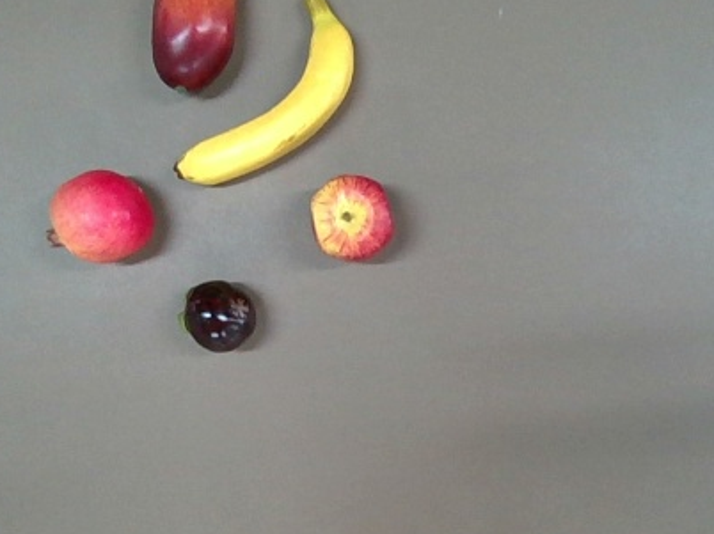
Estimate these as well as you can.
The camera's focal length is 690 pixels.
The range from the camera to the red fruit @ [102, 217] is 54.6 cm.
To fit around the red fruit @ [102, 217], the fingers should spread 8.0 cm.
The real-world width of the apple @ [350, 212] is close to 6.2 cm.
